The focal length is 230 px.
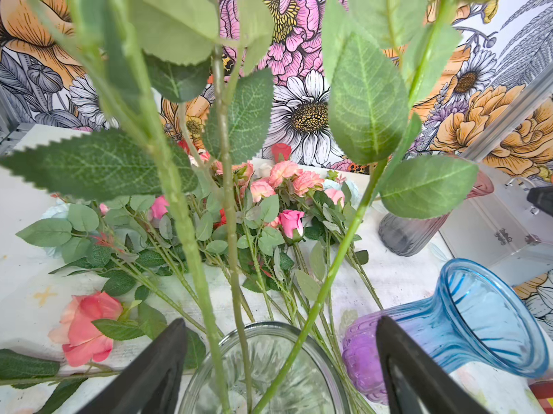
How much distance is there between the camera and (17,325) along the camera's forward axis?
0.285m

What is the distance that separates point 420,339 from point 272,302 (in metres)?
0.199

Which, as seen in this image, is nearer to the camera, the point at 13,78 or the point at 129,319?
the point at 129,319

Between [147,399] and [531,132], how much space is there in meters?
0.950

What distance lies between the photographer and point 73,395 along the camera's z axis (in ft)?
0.857

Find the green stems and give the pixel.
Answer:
[228,214]

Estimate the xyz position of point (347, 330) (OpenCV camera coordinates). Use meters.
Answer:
(0.114, 0.184, 0.370)

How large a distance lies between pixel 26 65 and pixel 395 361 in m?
0.663

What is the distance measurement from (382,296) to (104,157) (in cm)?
49.8

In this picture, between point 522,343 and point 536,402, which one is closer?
point 522,343

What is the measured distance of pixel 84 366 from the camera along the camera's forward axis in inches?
10.85

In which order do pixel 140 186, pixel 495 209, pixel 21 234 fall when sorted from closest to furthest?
pixel 140 186, pixel 21 234, pixel 495 209

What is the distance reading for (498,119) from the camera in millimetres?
656

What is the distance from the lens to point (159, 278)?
1.161ft

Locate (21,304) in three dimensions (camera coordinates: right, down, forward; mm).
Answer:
(-309, 111, 298)

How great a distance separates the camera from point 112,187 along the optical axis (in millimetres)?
81

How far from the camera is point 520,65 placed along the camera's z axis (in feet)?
1.803

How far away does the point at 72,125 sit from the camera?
1.677 feet
